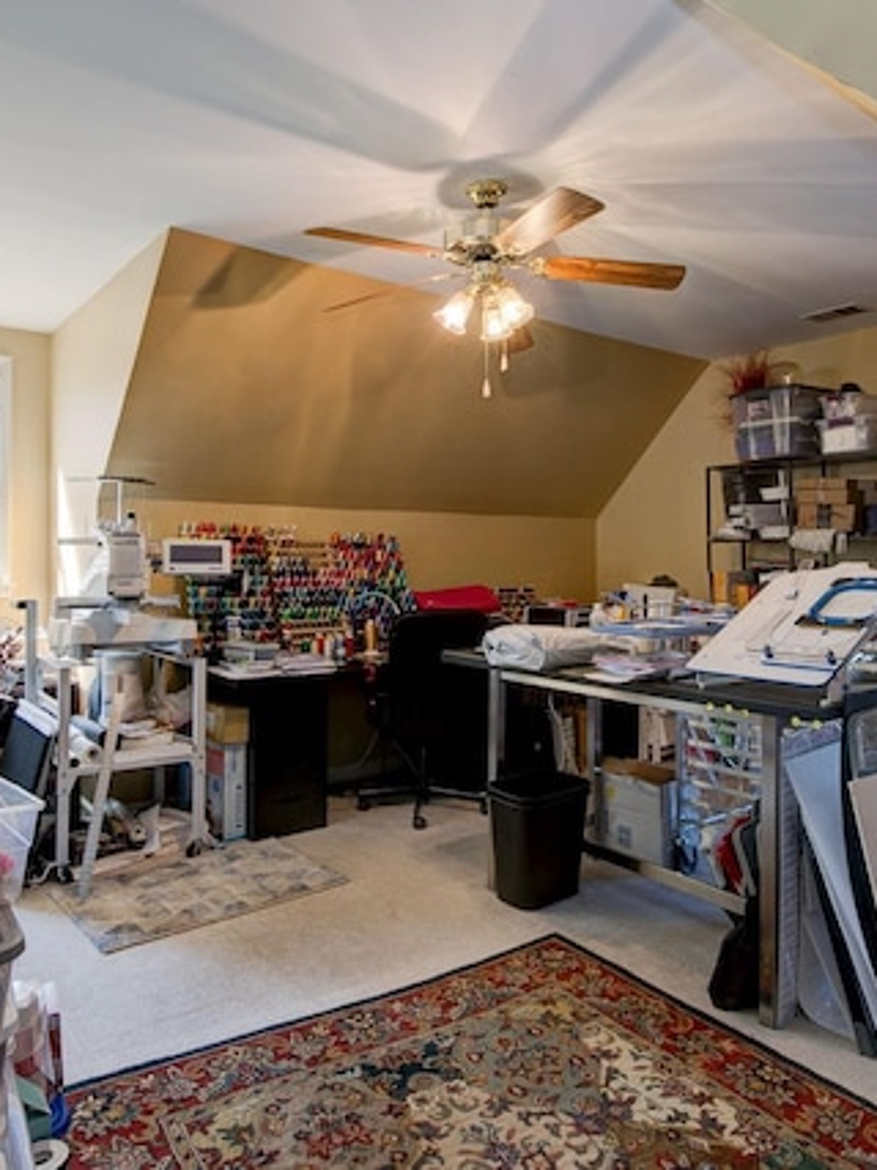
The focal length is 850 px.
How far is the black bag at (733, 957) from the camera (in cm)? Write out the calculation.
Opposite edges: (749, 902), (749, 1011)
Real size: about 31.1 cm
Size in pixels = 1011 - 902 = 109 px
Distance from the camera = focal length * real size / size in pixels = 850 * 31.1 / 109 = 242.5 cm
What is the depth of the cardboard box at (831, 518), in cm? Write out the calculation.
Opposite edges: (796, 517), (858, 518)
Real size: about 31.9 cm
Size in pixels = sqrt((858 - 796)^2 + (518 - 517)^2) = 62 px
Distance from the camera = focal length * real size / size in pixels = 850 * 31.9 / 62 = 437.3 cm
